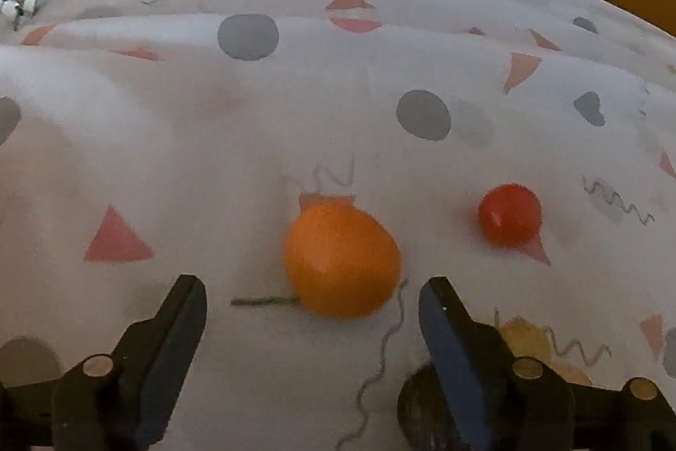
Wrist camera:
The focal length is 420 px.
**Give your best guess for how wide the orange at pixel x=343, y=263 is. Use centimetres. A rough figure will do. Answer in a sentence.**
The estimated width of the orange at pixel x=343, y=263 is 4 centimetres.

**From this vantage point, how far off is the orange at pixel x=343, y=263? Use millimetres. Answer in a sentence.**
From the viewpoint of this photo, the orange at pixel x=343, y=263 is 127 millimetres away.

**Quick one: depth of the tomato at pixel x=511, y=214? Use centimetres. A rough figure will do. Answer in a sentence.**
The tomato at pixel x=511, y=214 has a depth from the camera of 17 centimetres.

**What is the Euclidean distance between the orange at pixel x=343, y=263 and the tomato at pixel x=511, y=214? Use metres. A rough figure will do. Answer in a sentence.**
Measured in 3D, the distance from the orange at pixel x=343, y=263 to the tomato at pixel x=511, y=214 is 0.09 metres.

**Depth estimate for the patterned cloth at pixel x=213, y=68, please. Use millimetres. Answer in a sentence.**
The patterned cloth at pixel x=213, y=68 lies at roughly 201 millimetres from the camera.

